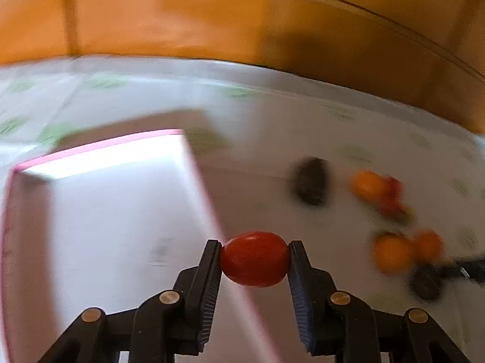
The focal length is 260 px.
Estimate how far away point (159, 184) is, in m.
0.245
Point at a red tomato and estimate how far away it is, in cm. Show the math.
Position in the image: (255, 259)
Edge pixels: (255, 231), (255, 287)
Size in the image = 287 - 231 = 56 px
True size ≈ 2.4 cm
Distance = focal length * true size / size in the image = 260 * 2.4 / 56 = 11.1 cm
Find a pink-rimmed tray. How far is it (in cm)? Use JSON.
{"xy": [93, 154], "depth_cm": 23.0}
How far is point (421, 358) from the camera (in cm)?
4.2
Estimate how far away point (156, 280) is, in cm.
18.8
